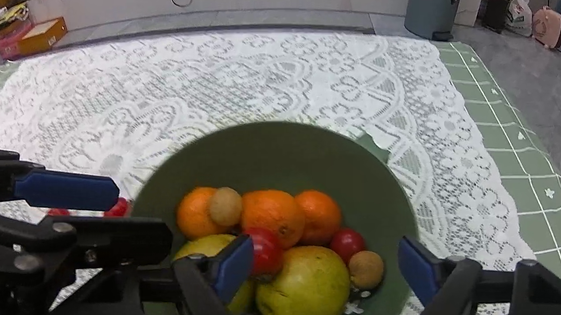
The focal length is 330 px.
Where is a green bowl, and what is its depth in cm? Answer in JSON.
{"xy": [270, 152], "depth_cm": 27.3}
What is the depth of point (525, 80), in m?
1.349
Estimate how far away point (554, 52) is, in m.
1.633
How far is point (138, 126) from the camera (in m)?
0.373
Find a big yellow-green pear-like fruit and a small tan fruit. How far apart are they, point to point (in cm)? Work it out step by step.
Big yellow-green pear-like fruit: pixel (303, 285), depth ≈ 20.0 cm
Small tan fruit: pixel (226, 205), depth ≈ 22.6 cm
Difference in the image plane ≈ 7.3 cm
Depth difference = 22.6 - 20.0 = 2.6 cm
Distance = √(difference in the image plane² + depth difference²) = √(7.3² + 2.6²) = 7.7 cm
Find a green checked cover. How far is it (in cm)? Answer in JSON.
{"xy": [531, 174], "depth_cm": 35.5}
